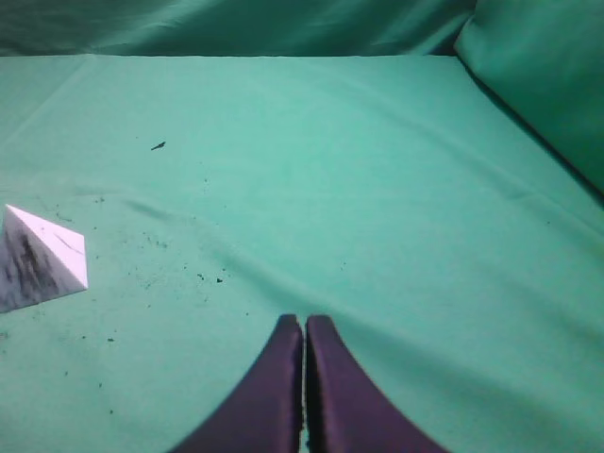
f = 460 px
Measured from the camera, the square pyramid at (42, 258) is 290 mm away.
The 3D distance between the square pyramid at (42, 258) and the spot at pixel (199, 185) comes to 136 mm.
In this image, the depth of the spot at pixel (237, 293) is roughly 293 mm.
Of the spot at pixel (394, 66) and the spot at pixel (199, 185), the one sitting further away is the spot at pixel (394, 66).
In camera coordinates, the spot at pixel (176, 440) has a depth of 220 mm.
